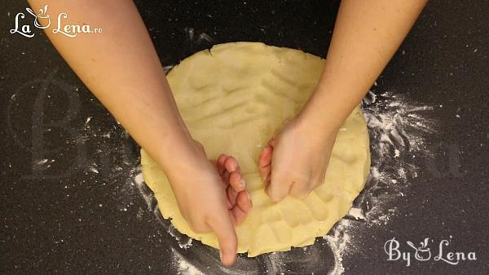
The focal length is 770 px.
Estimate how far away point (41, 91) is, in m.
1.014
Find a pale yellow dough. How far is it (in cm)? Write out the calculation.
Position in the image: (245, 126)
Endpoints: (204, 51), (320, 235)
Size in the image = sqrt((320 - 204)^2 + (235 - 51)^2) = 218 px
True size: about 27.0 cm
Distance from the camera = focal length * true size / size in the image = 770 * 27.0 / 218 = 95.4 cm
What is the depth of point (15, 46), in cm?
103.6
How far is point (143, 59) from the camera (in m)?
0.826
